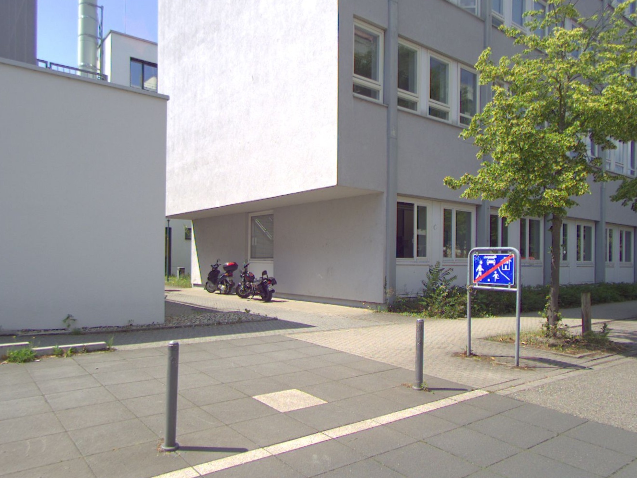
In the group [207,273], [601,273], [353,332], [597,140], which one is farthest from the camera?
[601,273]

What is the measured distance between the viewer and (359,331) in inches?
346

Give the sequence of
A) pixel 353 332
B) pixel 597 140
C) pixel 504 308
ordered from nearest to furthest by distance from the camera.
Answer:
pixel 353 332
pixel 597 140
pixel 504 308

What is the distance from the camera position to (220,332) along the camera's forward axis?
814 cm

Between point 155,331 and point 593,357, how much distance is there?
22.9ft

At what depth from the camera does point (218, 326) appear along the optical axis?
8812mm

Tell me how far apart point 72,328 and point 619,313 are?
13472 millimetres

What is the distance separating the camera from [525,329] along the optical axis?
893 centimetres

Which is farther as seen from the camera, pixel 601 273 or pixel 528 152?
pixel 601 273

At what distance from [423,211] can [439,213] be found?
0.72 meters

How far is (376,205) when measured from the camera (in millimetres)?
13106

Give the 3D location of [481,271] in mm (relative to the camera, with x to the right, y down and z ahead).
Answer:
(2419, 467, 7250)

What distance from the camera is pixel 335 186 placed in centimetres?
1250

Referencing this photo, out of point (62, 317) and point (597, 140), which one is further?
point (597, 140)

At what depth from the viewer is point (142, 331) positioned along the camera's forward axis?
811 cm

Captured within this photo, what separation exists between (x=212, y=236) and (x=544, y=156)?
49.7 ft

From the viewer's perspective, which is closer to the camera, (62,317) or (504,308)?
(62,317)

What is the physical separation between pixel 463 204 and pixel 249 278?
7.41m

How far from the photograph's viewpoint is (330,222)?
14.5 meters

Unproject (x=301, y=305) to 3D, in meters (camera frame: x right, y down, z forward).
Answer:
(-0.49, 1.83, 13.54)

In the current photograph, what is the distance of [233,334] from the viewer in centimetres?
812

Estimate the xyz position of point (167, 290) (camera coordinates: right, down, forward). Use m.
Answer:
(-6.13, 1.99, 18.68)

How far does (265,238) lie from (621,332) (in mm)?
11209
